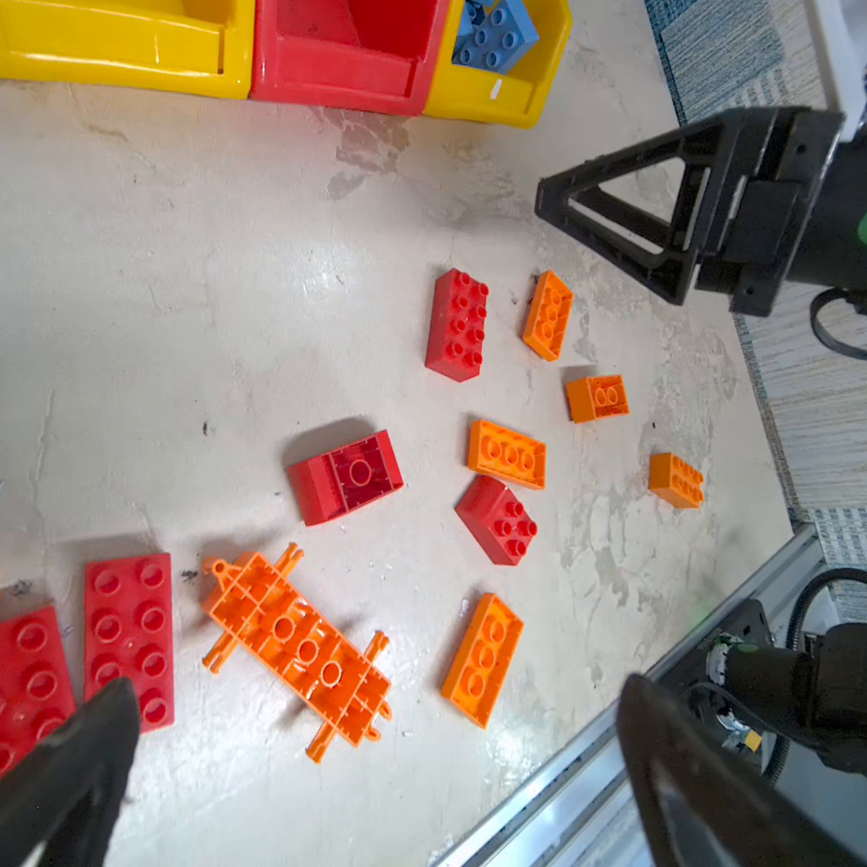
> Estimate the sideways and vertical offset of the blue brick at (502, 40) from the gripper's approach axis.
right by 3.4 inches; up by 6.2 inches
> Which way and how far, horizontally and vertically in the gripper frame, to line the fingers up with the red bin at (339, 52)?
left by 0.9 inches; up by 5.3 inches
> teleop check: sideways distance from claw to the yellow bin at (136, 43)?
left by 4.2 inches
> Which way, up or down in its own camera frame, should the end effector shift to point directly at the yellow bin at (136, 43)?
up
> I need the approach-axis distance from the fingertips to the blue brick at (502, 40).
14.1 inches
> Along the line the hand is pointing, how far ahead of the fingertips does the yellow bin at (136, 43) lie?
7.7 inches
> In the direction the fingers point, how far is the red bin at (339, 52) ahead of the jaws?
10.0 inches
